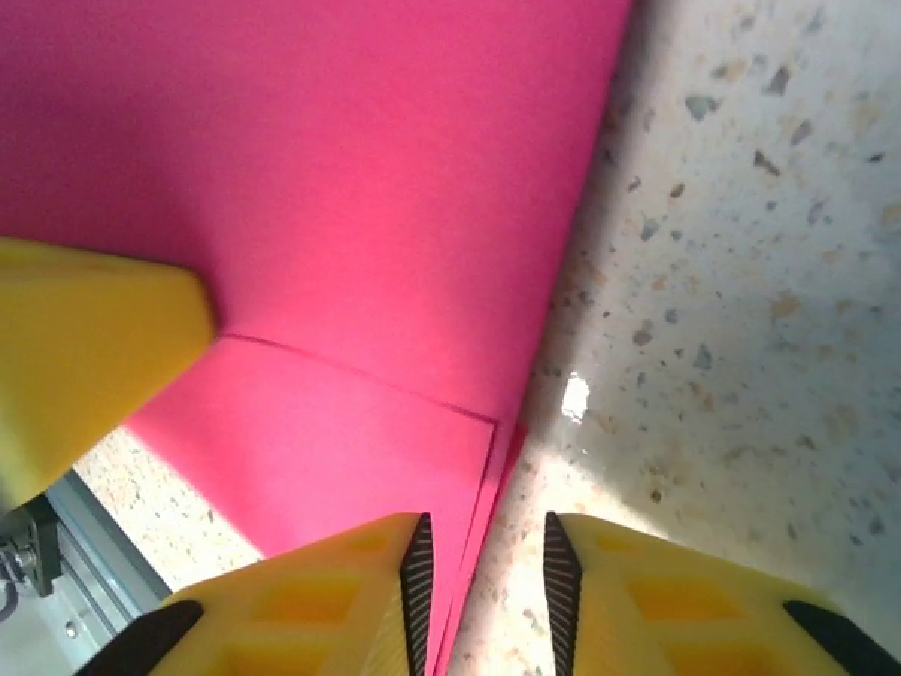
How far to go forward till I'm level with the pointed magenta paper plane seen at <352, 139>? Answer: 1.5 in
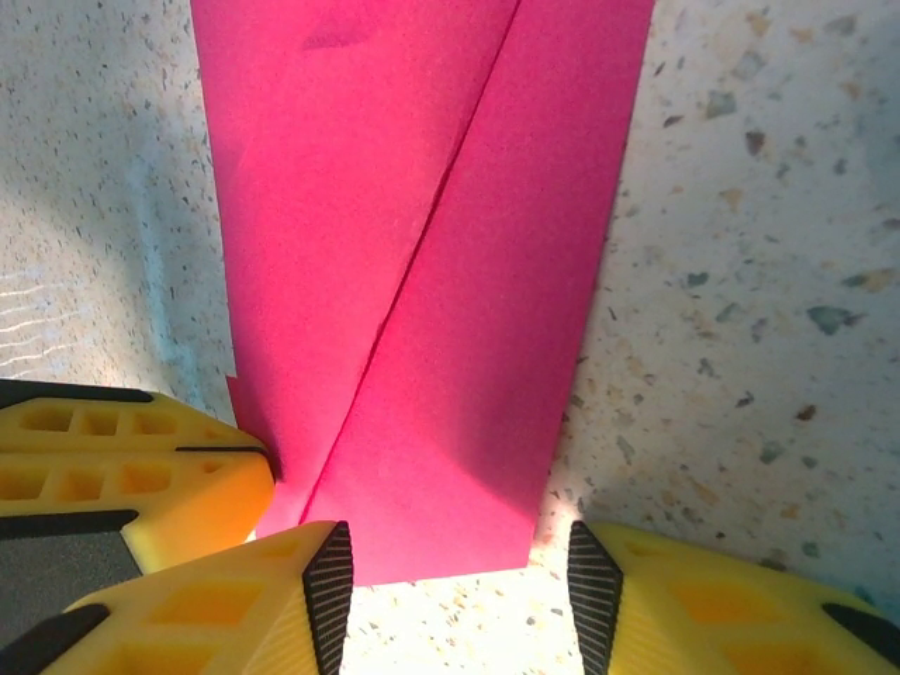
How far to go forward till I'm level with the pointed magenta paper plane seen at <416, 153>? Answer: 1.0 in
